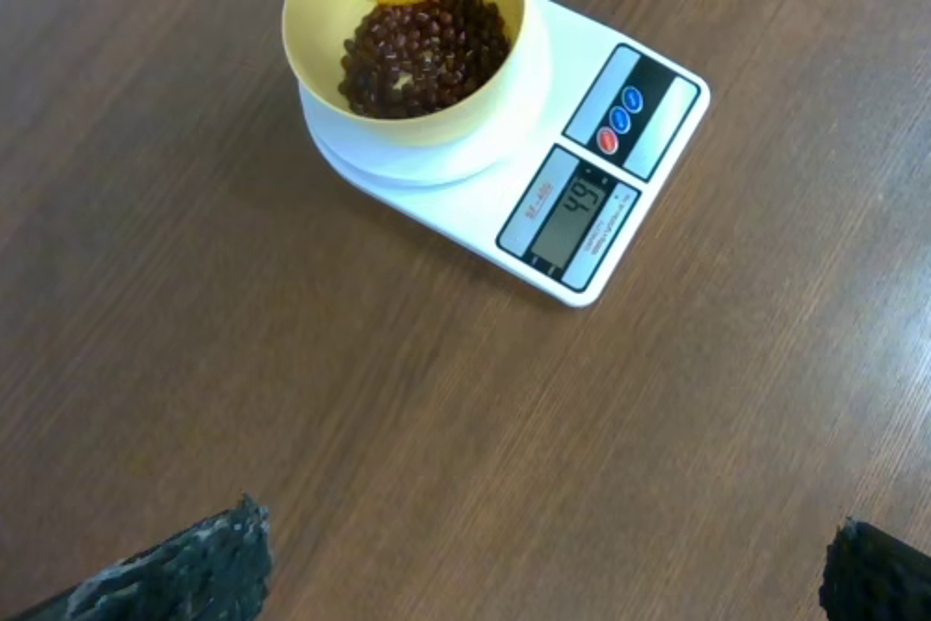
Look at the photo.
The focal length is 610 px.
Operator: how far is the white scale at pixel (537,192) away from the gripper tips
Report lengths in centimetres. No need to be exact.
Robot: 26 centimetres
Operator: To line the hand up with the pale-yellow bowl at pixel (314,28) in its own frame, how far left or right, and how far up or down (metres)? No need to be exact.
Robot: 0.12 metres left / 0.08 metres up
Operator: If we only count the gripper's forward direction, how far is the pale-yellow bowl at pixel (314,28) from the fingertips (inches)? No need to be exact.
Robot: 11 inches
